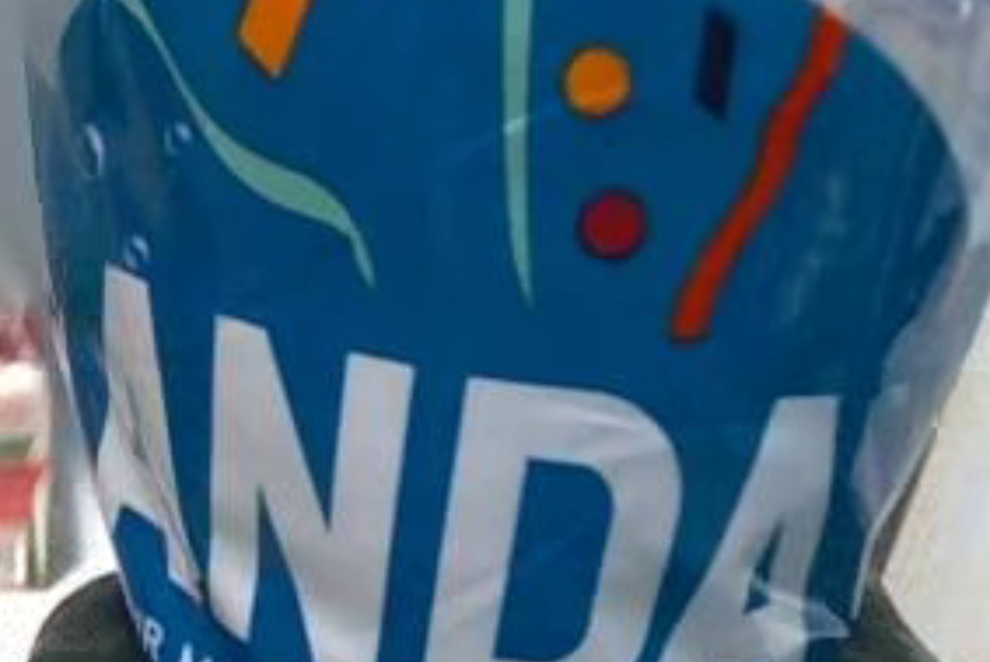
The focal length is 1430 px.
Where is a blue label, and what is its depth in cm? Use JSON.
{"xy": [505, 239], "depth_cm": 5.7}
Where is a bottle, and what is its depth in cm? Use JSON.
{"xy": [474, 148], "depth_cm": 5.6}
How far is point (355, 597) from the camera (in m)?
0.063
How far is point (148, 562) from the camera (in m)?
0.070
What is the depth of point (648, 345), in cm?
5.8
